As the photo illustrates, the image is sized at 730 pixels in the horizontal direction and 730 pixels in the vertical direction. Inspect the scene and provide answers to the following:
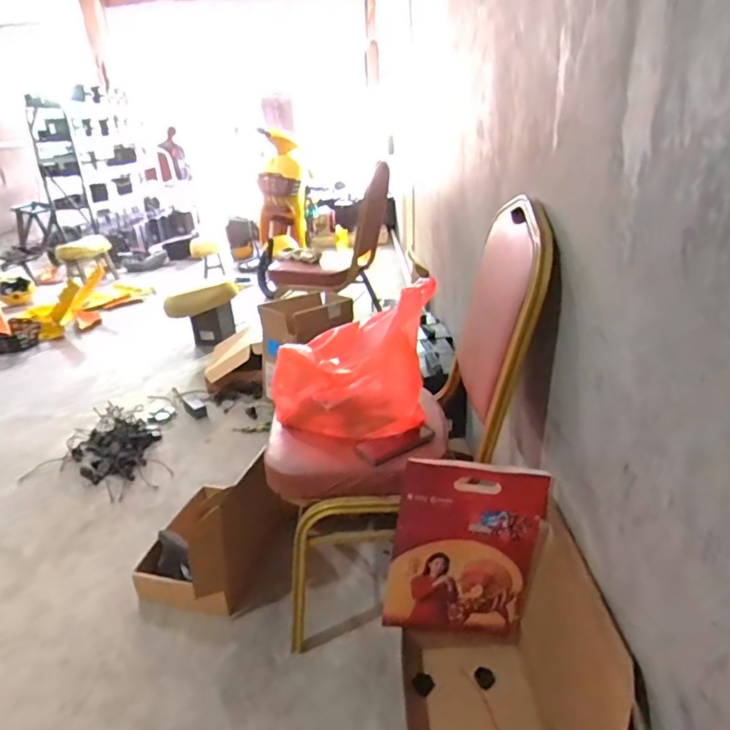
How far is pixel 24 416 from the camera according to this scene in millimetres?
2417

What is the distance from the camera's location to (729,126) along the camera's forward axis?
47.7 centimetres

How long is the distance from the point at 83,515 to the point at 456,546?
4.091 ft

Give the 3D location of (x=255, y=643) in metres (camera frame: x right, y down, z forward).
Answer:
(-0.251, 0.640, 1.232)

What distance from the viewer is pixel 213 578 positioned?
1254mm

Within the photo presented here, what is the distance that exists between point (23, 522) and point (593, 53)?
193.0 cm

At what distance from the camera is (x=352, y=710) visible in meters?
1.055

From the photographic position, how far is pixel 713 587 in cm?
52.6

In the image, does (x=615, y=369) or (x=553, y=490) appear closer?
(x=615, y=369)

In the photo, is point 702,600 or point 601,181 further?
point 601,181

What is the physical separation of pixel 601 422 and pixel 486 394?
1.081 ft

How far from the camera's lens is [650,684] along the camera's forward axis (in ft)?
2.210

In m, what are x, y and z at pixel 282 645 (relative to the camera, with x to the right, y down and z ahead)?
(-0.186, 0.631, 1.210)

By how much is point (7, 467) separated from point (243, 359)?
1014 mm

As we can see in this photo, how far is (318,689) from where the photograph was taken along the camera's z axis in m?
1.093

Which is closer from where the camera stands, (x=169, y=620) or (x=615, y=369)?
(x=615, y=369)

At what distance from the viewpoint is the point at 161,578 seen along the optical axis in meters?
1.343

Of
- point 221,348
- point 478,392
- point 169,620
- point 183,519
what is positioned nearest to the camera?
point 478,392

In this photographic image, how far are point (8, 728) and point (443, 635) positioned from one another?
92.1 cm

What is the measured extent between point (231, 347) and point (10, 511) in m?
1.217

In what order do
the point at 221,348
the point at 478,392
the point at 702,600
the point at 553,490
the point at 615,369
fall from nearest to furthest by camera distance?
the point at 702,600
the point at 615,369
the point at 553,490
the point at 478,392
the point at 221,348

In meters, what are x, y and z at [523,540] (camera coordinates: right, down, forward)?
(0.315, 0.348, 1.066)

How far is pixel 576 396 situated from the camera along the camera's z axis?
0.871 m
